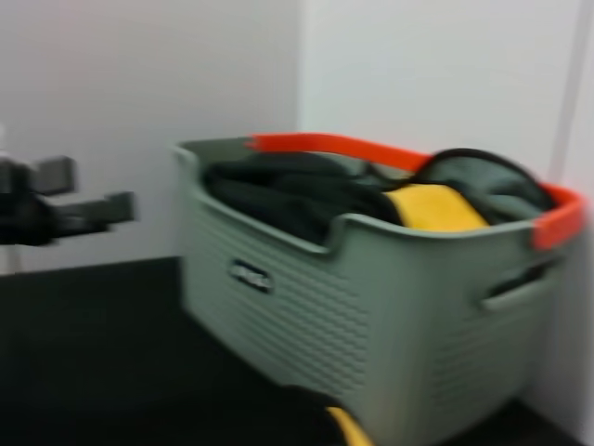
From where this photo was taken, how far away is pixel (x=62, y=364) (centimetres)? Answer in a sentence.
Its depth is about 50.8 cm.
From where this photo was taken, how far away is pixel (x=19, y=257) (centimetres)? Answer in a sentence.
Its depth is about 68.3 cm.
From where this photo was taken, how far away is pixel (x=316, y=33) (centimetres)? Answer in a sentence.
Its depth is about 75.5 cm.
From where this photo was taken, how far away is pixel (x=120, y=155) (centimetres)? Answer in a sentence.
Its depth is about 70.1 cm.
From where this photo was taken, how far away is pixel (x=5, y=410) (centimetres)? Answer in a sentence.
Its depth is about 44.2 cm.
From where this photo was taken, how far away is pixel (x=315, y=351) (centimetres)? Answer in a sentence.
Its depth is about 45.3 cm.
